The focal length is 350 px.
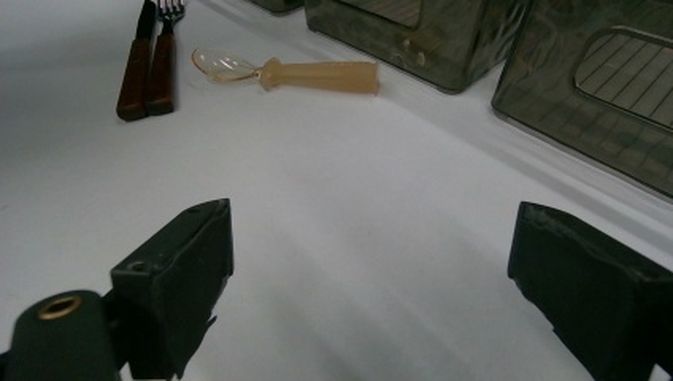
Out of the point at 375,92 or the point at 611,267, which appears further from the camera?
the point at 375,92

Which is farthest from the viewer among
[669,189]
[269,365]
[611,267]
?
[669,189]

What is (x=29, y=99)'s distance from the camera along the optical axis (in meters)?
0.24

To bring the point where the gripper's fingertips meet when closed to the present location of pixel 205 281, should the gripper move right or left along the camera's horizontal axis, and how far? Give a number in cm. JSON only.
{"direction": "left", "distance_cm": 3.7}

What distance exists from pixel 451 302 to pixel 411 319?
1.7cm

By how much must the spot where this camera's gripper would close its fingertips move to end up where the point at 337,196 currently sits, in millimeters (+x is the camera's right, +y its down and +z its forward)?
(-8, -4, 57)

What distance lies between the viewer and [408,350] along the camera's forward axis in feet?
0.40

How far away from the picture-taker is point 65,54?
11.07 inches

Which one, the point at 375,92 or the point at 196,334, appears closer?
the point at 196,334

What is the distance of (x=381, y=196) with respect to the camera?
0.17 metres

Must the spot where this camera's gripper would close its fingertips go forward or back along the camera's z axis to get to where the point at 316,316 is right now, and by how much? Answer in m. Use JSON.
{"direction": "forward", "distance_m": 0.019}

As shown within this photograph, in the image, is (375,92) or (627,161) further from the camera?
(375,92)

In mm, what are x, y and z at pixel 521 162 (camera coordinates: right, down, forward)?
(96, -14, 178)

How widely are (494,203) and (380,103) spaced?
93 millimetres

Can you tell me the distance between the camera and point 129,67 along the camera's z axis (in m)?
0.24

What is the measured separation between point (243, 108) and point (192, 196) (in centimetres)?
7.2

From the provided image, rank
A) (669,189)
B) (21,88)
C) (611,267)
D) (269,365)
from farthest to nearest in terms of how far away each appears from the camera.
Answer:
(21,88), (669,189), (269,365), (611,267)

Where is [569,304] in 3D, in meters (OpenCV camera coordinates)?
(0.050, 0.025, 0.074)

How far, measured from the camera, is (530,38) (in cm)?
16.6

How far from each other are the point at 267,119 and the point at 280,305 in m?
0.12

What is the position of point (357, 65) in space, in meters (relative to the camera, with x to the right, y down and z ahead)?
(0.014, -0.079, 0.219)

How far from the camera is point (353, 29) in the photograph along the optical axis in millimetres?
248

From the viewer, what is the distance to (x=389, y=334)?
4.93 inches

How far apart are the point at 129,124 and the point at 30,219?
0.247 feet

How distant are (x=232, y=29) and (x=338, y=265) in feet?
0.80

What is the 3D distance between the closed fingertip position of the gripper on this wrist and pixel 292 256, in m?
0.05

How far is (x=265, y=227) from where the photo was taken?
15.9cm
